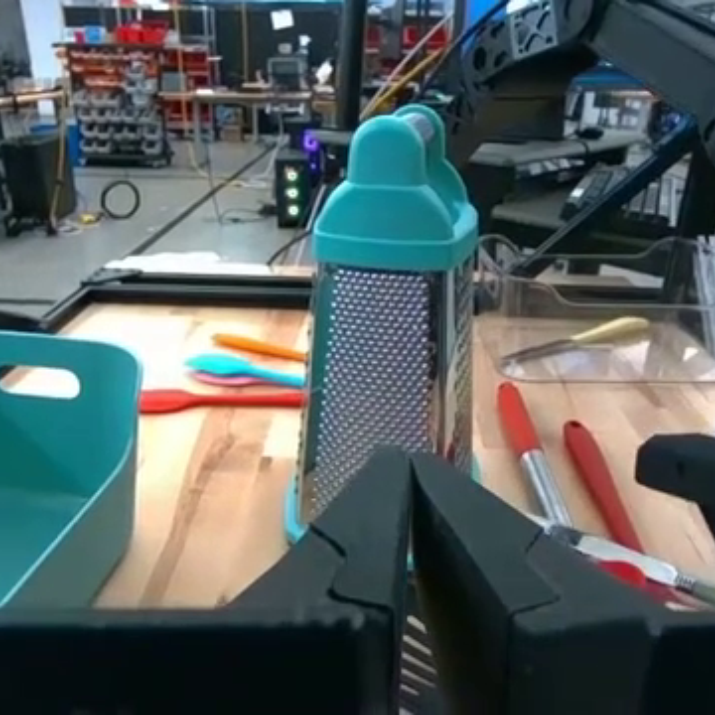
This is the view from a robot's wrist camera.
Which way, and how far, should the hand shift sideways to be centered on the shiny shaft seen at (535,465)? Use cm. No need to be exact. 12 cm to the right
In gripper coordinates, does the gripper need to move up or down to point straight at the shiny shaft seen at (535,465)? down
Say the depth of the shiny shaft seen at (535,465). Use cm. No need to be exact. approximately 46 cm
